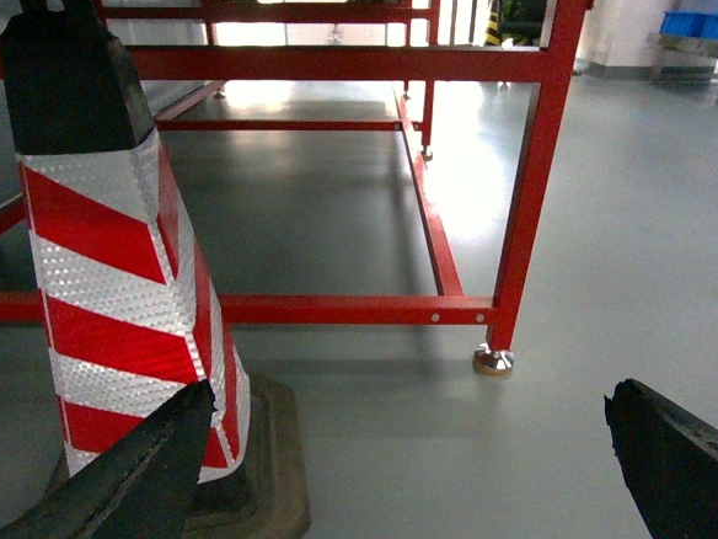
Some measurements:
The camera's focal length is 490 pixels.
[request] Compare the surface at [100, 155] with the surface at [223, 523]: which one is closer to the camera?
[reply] surface at [100, 155]
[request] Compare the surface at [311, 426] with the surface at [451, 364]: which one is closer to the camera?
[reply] surface at [311, 426]
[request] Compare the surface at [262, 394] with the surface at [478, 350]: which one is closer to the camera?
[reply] surface at [262, 394]
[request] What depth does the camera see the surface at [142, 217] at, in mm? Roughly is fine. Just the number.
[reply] 470
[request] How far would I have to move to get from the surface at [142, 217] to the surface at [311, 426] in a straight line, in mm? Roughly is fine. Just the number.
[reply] 476
